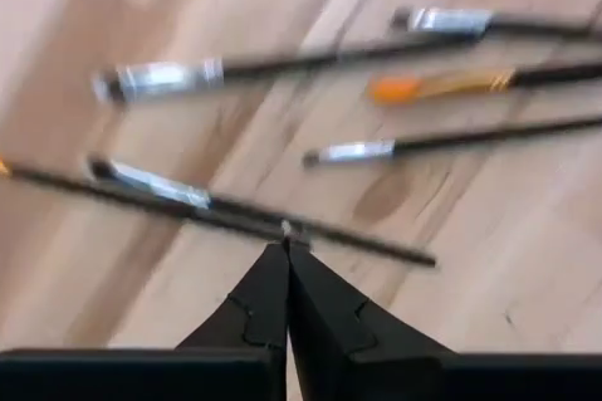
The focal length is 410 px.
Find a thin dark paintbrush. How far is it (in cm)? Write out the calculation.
Position in the image: (158, 78)
Edge pixels: (95, 88), (468, 35)
Apparent span = √((468 - 95)² + (88 - 35)²) = 377 px
Physical span ≈ 15.3 cm
Depth = focal length × physical span / apparent span = 410 × 15.3 / 377 = 16.6 cm
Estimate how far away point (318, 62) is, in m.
0.163
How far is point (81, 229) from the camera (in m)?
0.173
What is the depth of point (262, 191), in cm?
17.4
